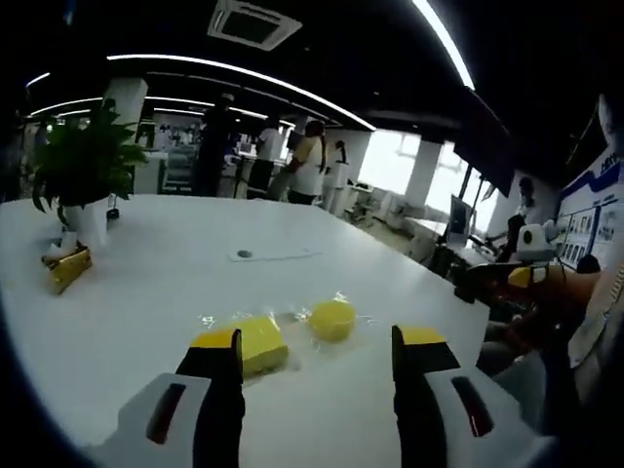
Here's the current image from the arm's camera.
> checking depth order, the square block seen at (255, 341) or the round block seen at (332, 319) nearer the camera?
The square block
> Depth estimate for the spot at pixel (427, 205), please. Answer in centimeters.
About 451 cm
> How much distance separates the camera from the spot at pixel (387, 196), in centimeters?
About 498 cm
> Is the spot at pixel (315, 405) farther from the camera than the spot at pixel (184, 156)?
No
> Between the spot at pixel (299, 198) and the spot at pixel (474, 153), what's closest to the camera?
The spot at pixel (474, 153)
